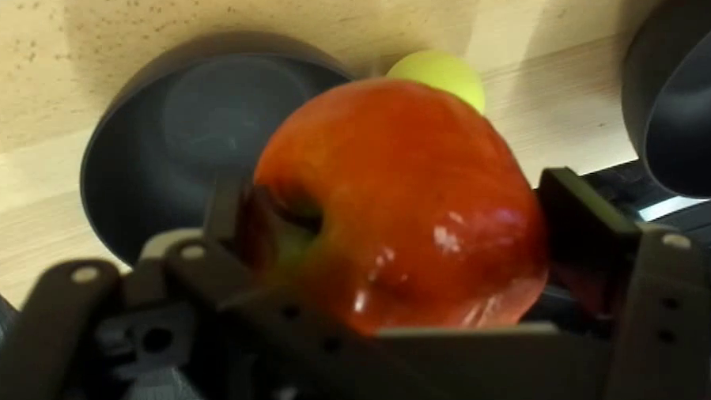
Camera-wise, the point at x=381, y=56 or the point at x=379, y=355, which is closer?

The point at x=379, y=355, I think.

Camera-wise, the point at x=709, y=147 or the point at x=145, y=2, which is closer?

The point at x=145, y=2, I think.

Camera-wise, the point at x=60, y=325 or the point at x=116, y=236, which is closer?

The point at x=60, y=325, I think.

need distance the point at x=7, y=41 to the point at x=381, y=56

Looks like 20.4 centimetres.

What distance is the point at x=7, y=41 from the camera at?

About 28.4 centimetres from the camera.

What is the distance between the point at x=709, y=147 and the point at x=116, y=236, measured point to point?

Just about 39.6 centimetres.

